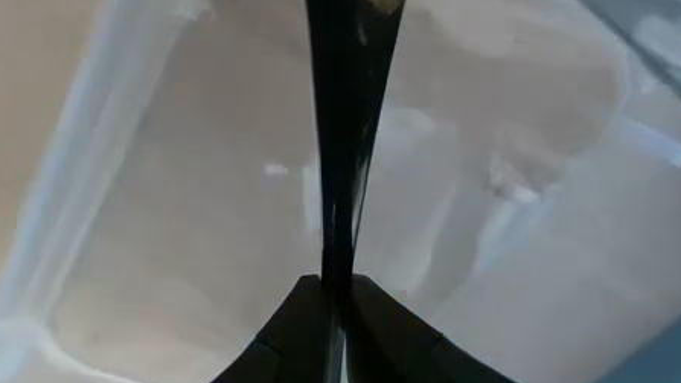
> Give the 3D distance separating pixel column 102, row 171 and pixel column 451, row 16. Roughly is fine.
10 centimetres
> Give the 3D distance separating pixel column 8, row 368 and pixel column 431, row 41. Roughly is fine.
17 centimetres
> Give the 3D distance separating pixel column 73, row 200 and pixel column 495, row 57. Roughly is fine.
12 centimetres
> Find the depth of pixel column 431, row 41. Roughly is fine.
12 centimetres
